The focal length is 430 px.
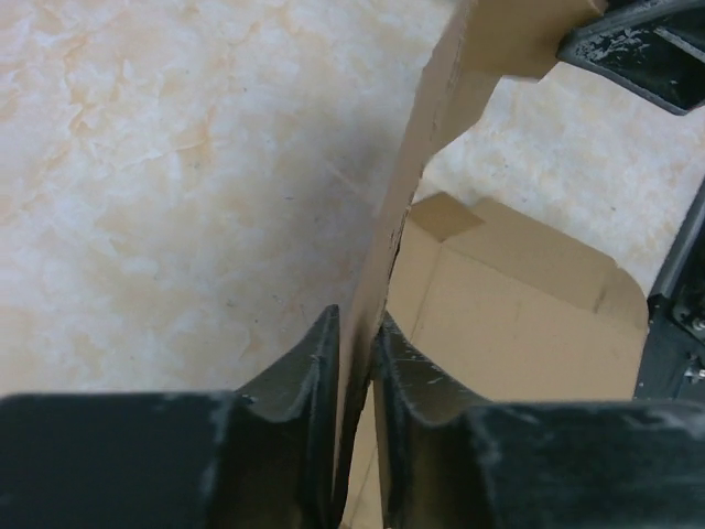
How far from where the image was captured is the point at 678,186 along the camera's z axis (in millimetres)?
519

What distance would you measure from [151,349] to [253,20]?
315 mm

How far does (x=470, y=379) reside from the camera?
14.96 inches

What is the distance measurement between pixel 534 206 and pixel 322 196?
0.229 meters

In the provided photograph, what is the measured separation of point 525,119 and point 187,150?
355 millimetres

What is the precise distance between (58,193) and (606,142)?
22.00 inches

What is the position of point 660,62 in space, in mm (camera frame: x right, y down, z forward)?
(129, -87, 182)

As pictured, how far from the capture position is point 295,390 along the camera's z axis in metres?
0.081

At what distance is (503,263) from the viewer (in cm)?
41.2

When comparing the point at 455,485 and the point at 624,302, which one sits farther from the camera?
the point at 624,302

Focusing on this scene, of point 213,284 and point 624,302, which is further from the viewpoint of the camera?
point 624,302

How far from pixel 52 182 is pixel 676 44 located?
1.321 feet

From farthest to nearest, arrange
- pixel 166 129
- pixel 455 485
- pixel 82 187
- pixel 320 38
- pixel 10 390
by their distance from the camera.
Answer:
pixel 320 38 → pixel 166 129 → pixel 82 187 → pixel 10 390 → pixel 455 485

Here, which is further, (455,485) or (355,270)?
(355,270)

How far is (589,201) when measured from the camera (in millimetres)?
476

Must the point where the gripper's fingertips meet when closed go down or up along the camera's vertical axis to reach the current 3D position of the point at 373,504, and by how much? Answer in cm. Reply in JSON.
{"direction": "down", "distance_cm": 17.1}

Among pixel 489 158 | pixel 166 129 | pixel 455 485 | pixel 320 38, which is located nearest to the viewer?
pixel 455 485

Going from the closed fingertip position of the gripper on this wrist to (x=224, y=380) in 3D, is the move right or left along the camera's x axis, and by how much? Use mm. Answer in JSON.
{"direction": "left", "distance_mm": 107}

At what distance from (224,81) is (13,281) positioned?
23.5 centimetres

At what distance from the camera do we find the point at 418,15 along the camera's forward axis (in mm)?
462

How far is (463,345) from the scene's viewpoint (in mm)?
384

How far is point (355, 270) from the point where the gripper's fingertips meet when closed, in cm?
23.7

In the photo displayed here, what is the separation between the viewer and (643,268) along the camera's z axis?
479 mm

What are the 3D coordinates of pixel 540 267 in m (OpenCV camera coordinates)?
(0.180, 0.002, 0.425)

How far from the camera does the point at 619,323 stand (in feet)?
1.429

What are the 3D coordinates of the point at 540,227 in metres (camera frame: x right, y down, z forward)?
(0.190, -0.039, 0.447)

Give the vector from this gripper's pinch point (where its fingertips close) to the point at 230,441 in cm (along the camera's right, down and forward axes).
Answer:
(-1.2, -0.4, -11.3)
